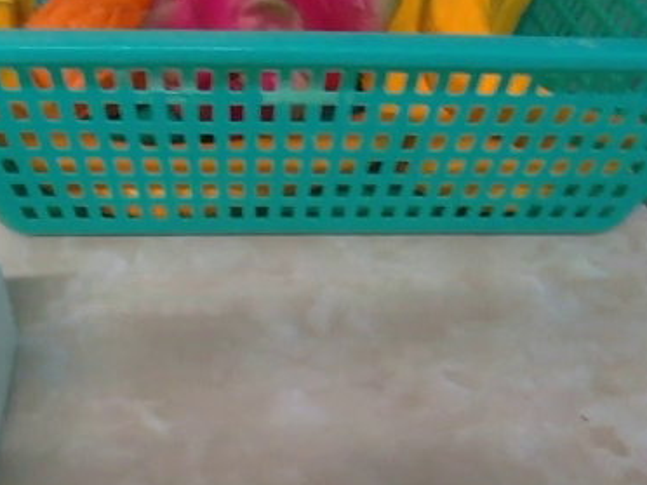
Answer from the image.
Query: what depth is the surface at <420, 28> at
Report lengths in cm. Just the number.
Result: 34.5
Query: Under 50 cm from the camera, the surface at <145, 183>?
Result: Yep.
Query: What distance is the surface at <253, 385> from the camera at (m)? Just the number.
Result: 0.243
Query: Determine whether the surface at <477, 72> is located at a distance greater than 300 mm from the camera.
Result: Nope.
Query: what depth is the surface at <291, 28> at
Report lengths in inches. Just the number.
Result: 10.9
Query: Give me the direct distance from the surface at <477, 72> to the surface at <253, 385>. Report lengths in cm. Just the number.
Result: 12.9
